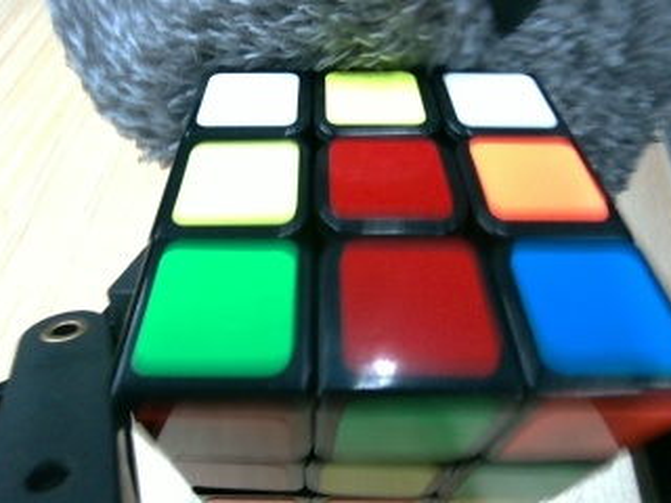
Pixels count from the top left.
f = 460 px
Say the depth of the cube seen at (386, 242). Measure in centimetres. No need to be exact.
About 7 cm from the camera.
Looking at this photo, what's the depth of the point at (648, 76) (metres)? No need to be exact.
I'd say 0.11 m.
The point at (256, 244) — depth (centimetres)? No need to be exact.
Close to 7 cm.
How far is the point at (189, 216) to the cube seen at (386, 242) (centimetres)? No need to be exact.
I'd say 3 cm.
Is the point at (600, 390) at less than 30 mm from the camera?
No.
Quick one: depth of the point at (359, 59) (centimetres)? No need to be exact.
9 cm from the camera.
